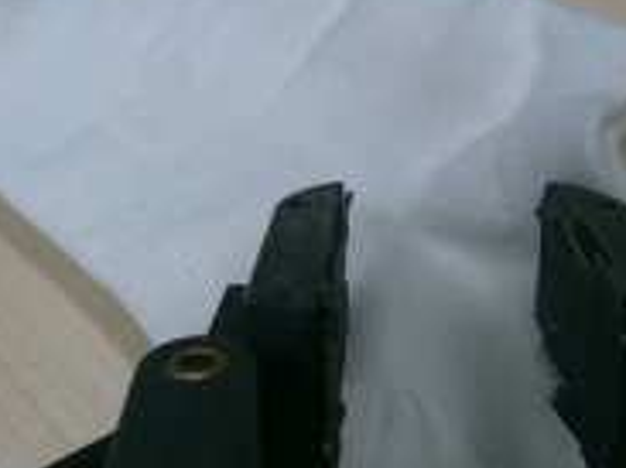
1. How far from point 285,418 is point 347,281?
(A) 0.054 m (B) 0.011 m (C) 0.019 m (D) 0.032 m
(D)
2. For this image, determine the depth of point 600,295.
(A) 0.037 m (B) 0.142 m (C) 0.072 m
(C)
3. How do point 11,374 and point 285,418 compare, which is closer to the camera?
(A) point 11,374 (B) point 285,418
(B)
4. From where this photo was taken, how far away is point 347,281?
(A) 0.101 m (B) 0.213 m
(A)
5. Tell me the distance from the viewpoint to point 289,432.
(A) 0.072 m (B) 0.034 m (C) 0.104 m (D) 0.049 m
(A)
6. What depth would a depth sensor at the camera report for point 559,8?
(A) 0.039 m (B) 0.109 m (C) 0.065 m (D) 0.024 m
(B)
7. Tell me how far into the scene point 330,220 sits, measured from the camera.
(A) 0.049 m (B) 0.082 m (C) 0.138 m
(B)
